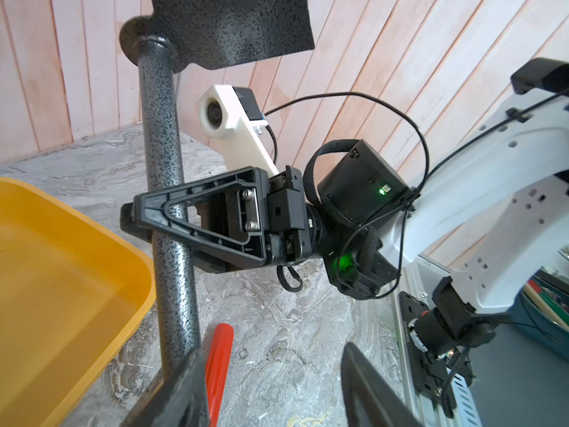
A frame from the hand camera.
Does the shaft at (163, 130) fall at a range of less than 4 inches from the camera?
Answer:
no
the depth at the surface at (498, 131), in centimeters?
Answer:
approximately 23 centimeters
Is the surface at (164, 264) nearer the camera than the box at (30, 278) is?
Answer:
yes
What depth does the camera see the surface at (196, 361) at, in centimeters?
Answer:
approximately 8 centimeters
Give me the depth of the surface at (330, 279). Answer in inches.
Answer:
approximately 10 inches
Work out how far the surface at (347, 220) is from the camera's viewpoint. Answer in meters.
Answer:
approximately 0.23 meters
